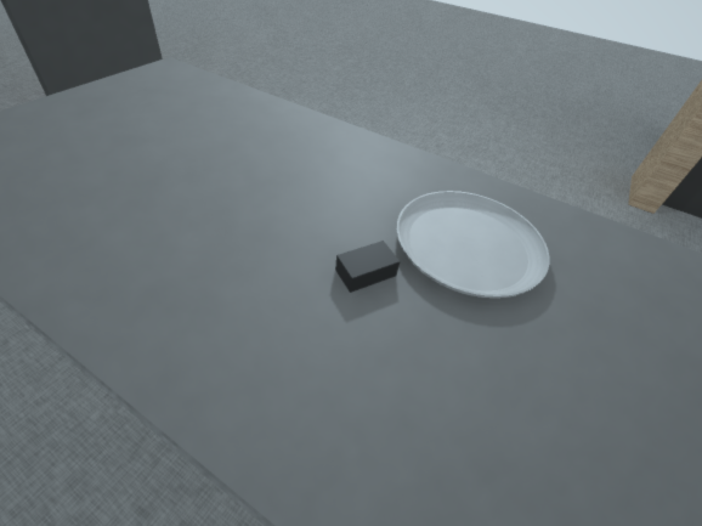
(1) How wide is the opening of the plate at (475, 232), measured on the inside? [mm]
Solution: 195
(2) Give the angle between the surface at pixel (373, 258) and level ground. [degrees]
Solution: 0
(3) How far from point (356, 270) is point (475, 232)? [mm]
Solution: 205
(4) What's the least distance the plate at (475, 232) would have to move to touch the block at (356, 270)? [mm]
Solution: 20
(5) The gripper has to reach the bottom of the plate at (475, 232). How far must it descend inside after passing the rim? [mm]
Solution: 16
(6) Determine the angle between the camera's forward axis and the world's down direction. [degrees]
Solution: 43
